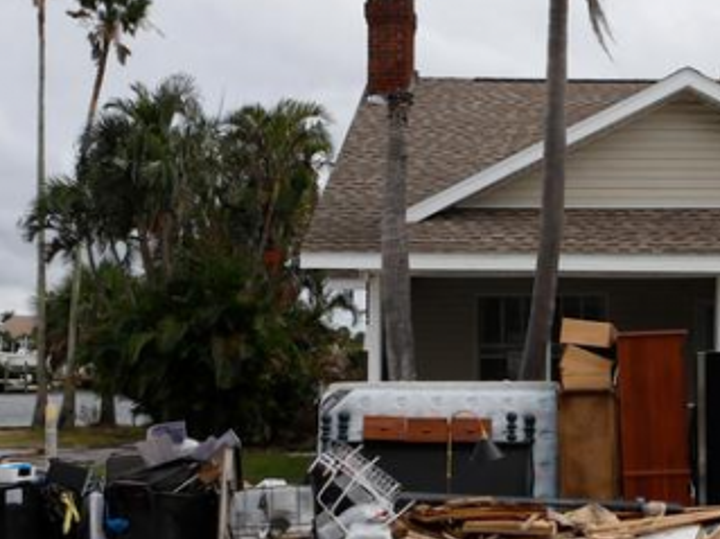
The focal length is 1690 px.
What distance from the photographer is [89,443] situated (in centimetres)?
3632

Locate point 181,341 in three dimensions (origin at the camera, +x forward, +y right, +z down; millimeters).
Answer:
(28350, -2879, 1193)

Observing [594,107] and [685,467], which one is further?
[594,107]

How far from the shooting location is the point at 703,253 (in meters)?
18.1

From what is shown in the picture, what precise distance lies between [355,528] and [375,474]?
2.47 m

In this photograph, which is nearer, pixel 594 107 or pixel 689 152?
pixel 689 152

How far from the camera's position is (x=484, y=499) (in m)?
12.4

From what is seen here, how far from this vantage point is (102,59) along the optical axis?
155ft

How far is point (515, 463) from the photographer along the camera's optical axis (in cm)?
1499

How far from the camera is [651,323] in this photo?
71.4ft

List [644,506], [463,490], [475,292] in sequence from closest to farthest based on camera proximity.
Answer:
[644,506]
[463,490]
[475,292]

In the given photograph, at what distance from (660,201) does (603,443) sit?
6.28m

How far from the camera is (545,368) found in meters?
17.6

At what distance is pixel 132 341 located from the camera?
28250 mm

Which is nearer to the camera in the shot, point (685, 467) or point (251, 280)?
point (685, 467)

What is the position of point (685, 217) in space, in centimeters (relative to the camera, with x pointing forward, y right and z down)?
(1948, 378, -61)

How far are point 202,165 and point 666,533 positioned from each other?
31155 millimetres

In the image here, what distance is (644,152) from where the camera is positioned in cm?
2008

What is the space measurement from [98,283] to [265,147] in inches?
202

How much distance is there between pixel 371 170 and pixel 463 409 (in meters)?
6.94

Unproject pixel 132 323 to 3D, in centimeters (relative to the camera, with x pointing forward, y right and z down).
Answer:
(2874, -372, 91)

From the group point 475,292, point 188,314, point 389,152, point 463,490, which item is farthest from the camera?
point 188,314

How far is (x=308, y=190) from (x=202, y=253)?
889 cm
